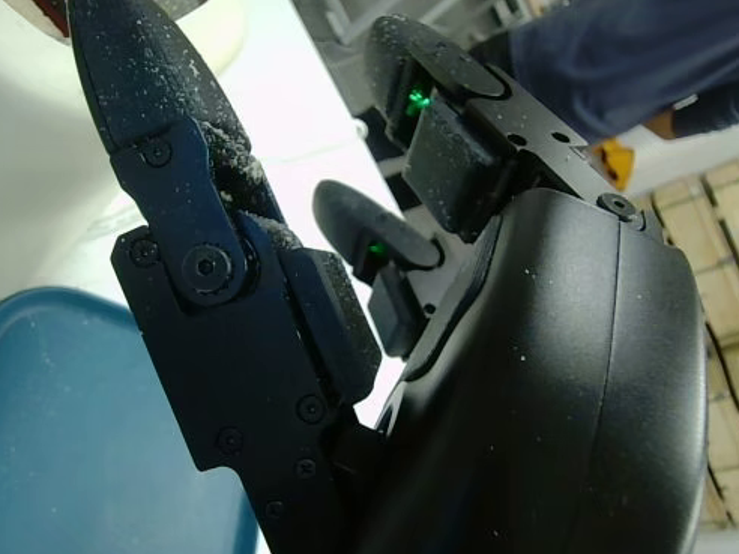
Camera distance of the surface at (290, 204)? Use centimeters. Number only.

42.2

Camera distance of the surface at (114, 110)? Use centimeters. Number only.

7.4

Camera distance of the surface at (709, 167)? Use centimeters. Number only.

306.0

Camera distance of the surface at (506, 346)? Use centimeters. Number only.

6.2

Camera distance of the surface at (244, 173)? Use centimeters. Number only.

8.3

Camera distance of the surface at (269, 500)? Use centimeters. Number only.

7.2

what depth is the surface at (340, 38) at
Use centimeters. Number only.

226.1

